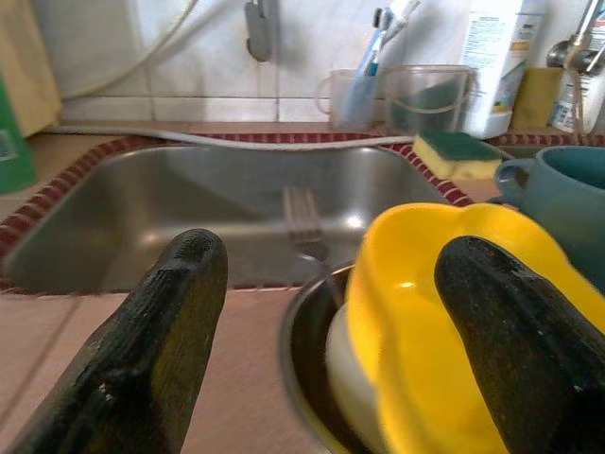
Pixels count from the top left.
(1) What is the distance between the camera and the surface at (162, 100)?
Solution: The camera is 0.575m from the surface at (162, 100).
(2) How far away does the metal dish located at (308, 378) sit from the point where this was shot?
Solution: It's 0.168m away.
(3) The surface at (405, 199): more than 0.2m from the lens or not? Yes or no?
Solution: yes
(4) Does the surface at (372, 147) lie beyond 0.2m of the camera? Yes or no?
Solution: yes
